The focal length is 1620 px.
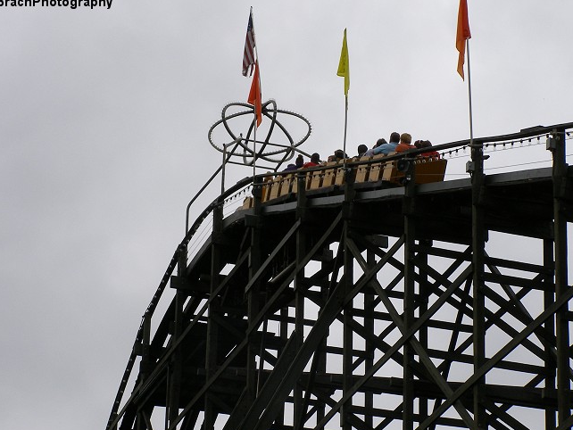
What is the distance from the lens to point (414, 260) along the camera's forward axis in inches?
1191

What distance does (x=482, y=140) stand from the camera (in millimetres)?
27539

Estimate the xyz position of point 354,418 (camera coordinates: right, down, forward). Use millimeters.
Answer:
(1238, 3697, 29290)

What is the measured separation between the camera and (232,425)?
33.2m

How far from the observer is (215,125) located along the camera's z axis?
38118 millimetres

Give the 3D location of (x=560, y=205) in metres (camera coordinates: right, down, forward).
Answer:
(4.43, -0.15, 26.06)

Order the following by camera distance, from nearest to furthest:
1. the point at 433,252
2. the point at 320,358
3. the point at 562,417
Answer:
the point at 562,417
the point at 433,252
the point at 320,358

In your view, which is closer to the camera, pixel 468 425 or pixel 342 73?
pixel 468 425

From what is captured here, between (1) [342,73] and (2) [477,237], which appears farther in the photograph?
(1) [342,73]

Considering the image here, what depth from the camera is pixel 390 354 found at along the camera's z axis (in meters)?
28.6

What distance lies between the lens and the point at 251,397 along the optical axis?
33.4 meters

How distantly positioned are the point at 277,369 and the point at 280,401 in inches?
28.5

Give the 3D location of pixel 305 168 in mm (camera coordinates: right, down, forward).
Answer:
(388, -946, 32658)

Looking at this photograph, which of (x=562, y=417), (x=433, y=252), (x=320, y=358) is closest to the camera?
(x=562, y=417)

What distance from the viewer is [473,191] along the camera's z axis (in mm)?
27490

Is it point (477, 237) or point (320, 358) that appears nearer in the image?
point (477, 237)

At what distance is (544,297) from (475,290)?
84.3 inches

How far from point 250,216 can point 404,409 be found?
740 centimetres

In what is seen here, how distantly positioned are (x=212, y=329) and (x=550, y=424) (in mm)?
9996

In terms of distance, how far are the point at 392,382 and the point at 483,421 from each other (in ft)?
9.93

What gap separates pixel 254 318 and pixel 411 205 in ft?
20.3

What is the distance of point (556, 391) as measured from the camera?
85.1ft

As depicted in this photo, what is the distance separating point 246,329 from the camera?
35000 mm
